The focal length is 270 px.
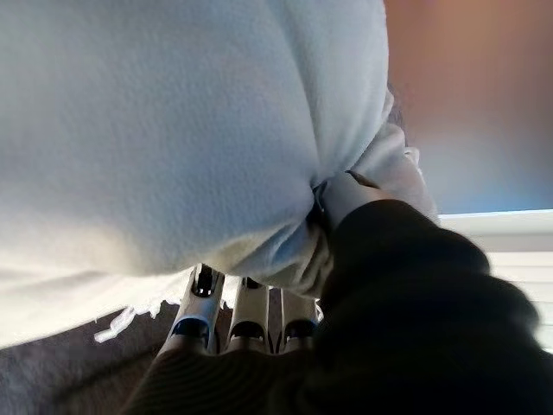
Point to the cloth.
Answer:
[172,129]

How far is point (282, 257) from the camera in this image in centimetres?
7.8

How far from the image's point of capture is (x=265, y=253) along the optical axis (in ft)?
0.253
